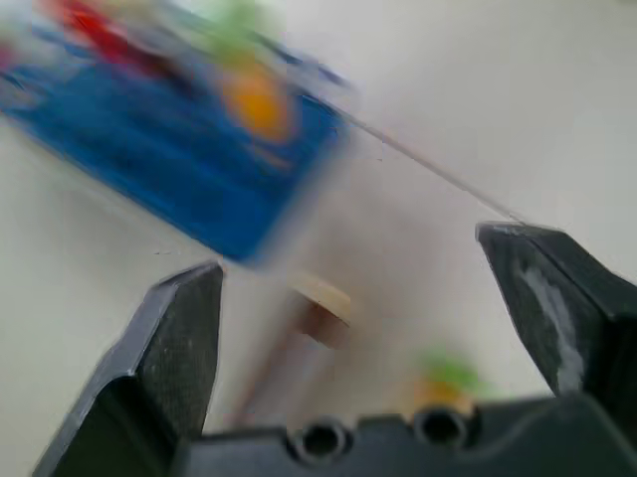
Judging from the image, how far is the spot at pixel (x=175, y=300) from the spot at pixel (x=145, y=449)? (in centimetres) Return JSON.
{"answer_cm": 2.6}
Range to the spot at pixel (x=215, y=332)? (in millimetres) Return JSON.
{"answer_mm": 97}
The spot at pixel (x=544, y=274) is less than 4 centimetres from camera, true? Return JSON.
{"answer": false}
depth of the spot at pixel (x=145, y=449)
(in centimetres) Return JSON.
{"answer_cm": 6.4}
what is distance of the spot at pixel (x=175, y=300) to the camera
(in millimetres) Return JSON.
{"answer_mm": 76}
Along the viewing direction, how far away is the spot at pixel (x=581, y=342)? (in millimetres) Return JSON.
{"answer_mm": 64}
